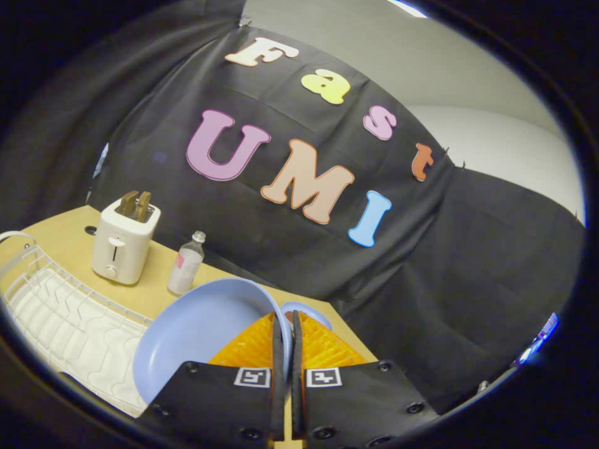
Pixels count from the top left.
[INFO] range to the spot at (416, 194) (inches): 43.1
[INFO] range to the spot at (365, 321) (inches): 40.7
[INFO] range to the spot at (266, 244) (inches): 33.5
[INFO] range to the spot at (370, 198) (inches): 38.4
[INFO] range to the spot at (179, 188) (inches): 27.7
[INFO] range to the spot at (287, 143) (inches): 32.0
